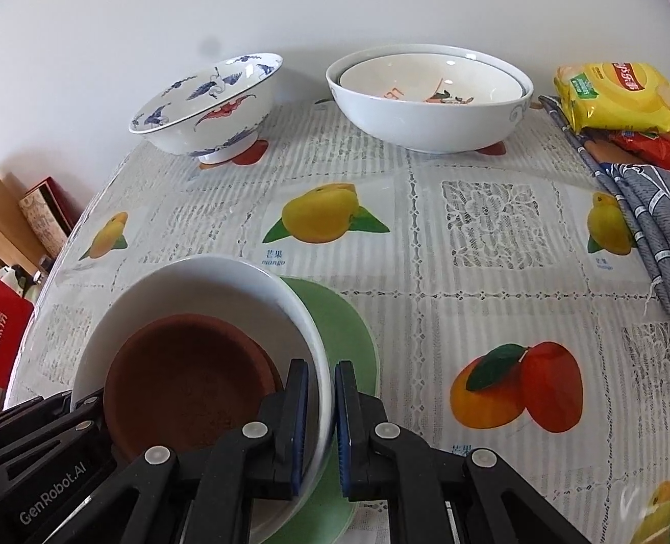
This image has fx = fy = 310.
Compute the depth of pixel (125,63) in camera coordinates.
317 millimetres
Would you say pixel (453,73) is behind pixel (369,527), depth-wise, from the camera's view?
Yes
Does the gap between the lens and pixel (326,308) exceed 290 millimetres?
No
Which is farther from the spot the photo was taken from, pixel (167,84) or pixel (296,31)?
Pixel (167,84)
